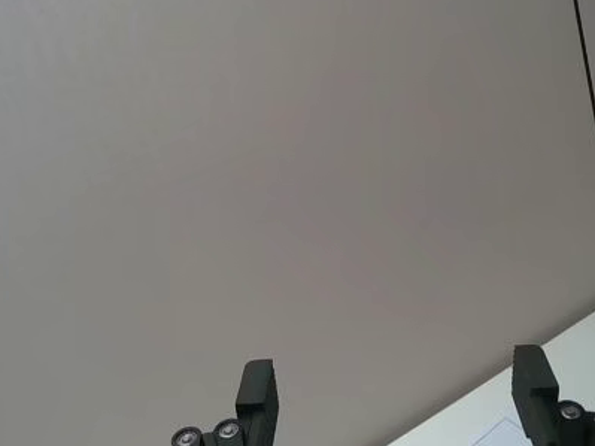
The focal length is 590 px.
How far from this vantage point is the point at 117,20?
1.058ft

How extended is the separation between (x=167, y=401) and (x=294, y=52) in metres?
0.230

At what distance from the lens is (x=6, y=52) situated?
1.014 feet

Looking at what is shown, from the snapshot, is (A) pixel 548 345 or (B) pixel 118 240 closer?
(B) pixel 118 240

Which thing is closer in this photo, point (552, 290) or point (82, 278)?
point (82, 278)

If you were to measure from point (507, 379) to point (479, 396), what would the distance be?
0.090 ft

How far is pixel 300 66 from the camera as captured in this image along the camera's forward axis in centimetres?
36.4

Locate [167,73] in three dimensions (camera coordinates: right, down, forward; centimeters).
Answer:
(-7.3, -8.5, 33.8)

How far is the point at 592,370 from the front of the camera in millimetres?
433

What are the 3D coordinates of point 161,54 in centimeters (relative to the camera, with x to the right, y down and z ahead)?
(-7.6, -9.5, 33.5)

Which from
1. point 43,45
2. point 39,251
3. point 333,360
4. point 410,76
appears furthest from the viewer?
point 333,360

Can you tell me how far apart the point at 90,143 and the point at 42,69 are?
45 millimetres

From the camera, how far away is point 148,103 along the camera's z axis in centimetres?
33.8

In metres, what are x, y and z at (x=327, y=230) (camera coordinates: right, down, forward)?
(0.020, 0.005, 0.396)

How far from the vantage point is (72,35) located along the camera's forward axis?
0.317 meters

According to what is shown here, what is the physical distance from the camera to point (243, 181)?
0.368 m

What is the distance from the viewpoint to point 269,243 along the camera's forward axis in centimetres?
38.3

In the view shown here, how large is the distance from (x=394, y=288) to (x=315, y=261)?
0.221 ft

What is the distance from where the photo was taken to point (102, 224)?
345 millimetres

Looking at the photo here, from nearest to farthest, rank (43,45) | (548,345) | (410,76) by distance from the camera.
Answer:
1. (43,45)
2. (410,76)
3. (548,345)

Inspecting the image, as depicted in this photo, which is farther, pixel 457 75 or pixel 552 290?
pixel 552 290

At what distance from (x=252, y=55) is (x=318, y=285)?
6.17 inches

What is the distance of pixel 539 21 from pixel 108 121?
0.315 m
